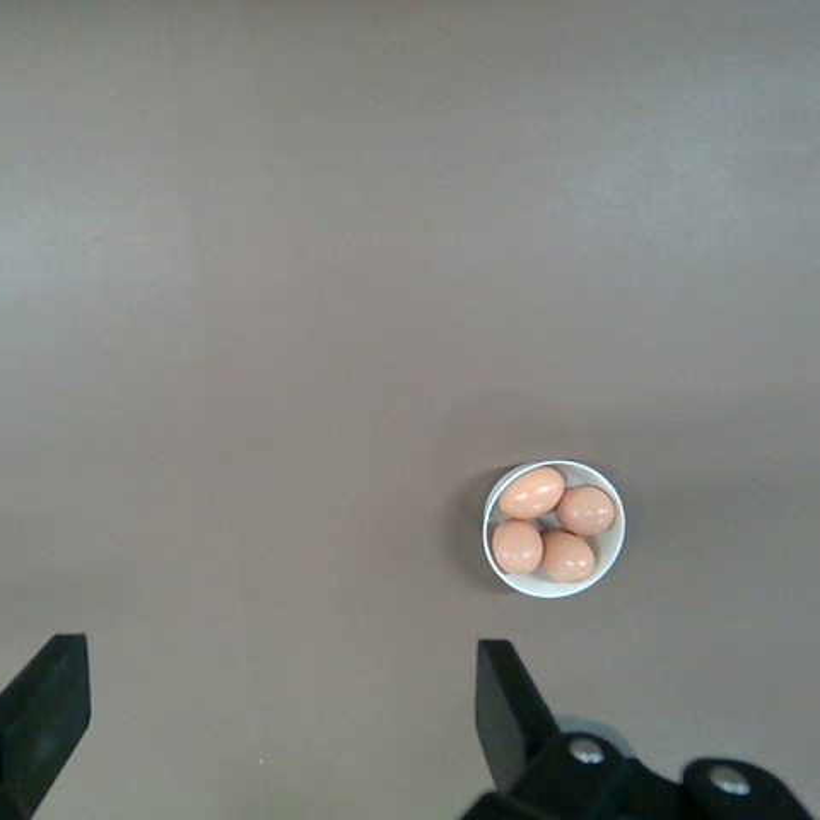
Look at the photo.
Query: Answer with the object that is smaller in real life, the orange-brown egg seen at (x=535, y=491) or the bowl seen at (x=607, y=545).
Result: orange-brown egg
Query: With the wrist camera held in place, toward which side should the orange-brown egg be moved to centre it horizontally in the image?
Result: left
